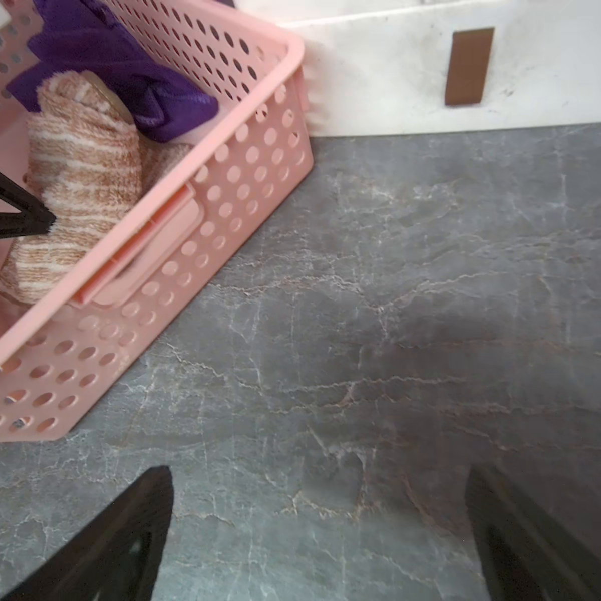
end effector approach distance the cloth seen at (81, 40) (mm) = 302
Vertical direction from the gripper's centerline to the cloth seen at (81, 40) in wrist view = up
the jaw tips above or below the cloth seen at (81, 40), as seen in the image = below
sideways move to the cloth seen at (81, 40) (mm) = 213 to the left
